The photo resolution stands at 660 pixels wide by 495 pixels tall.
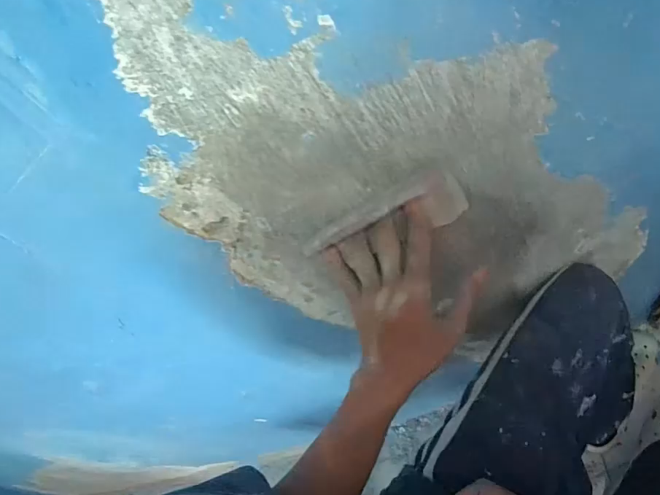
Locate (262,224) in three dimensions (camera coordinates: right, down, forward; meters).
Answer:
(-0.049, -0.017, 0.322)

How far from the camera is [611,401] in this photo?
68.2 centimetres

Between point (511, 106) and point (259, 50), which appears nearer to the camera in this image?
point (259, 50)

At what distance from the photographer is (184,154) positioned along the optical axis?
10.03 inches

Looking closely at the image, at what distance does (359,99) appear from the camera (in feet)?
0.82

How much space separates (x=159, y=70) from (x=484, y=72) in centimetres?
18.4

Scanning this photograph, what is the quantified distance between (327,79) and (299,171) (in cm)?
7.1

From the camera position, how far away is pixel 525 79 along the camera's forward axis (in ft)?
0.82

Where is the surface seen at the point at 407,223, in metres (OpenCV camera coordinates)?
(0.058, -0.018, 0.334)

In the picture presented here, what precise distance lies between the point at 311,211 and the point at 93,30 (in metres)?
0.20

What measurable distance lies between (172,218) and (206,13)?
151mm

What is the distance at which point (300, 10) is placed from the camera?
19.7cm

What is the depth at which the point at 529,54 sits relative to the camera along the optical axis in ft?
0.77

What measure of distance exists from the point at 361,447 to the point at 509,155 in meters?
0.28

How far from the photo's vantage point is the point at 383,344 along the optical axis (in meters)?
0.37

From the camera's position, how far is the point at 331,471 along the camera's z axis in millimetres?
384

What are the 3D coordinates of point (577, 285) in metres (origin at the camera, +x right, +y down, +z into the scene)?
(0.270, 0.041, 0.437)

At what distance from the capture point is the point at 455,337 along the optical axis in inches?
14.64

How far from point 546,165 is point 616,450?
2.348 feet
